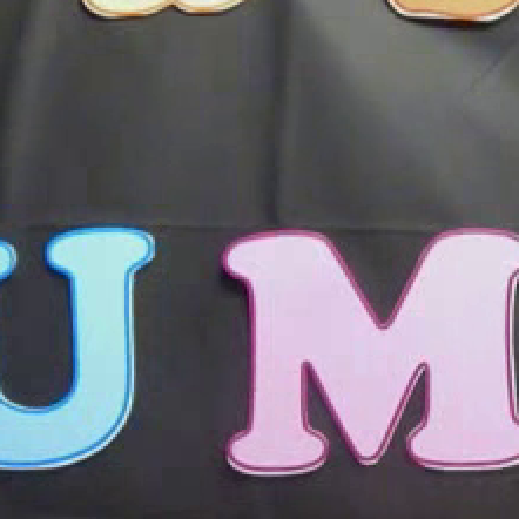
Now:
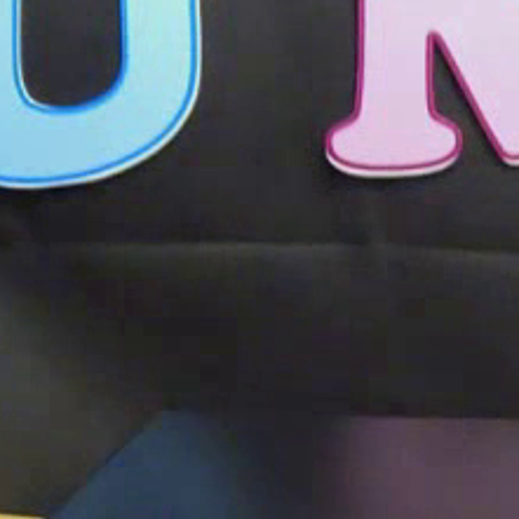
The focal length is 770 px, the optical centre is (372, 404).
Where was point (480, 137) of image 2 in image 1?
[341, 444]
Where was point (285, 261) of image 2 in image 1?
out of view
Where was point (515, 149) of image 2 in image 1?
[368, 452]
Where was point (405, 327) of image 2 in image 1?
out of view
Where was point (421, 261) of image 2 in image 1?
out of view
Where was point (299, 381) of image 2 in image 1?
out of view
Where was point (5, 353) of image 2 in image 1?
out of view
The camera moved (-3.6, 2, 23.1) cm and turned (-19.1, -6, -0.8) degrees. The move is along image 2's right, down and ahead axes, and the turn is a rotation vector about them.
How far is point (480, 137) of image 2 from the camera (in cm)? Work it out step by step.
Same point in image 1: (341, 444)
Lens distortion: too large to triangulate
Depth by eye: about 62.6 cm
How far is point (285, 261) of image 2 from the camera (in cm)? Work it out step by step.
Same point in image 1: out of view, so can't triangulate
Depth by eye: about 65.6 cm
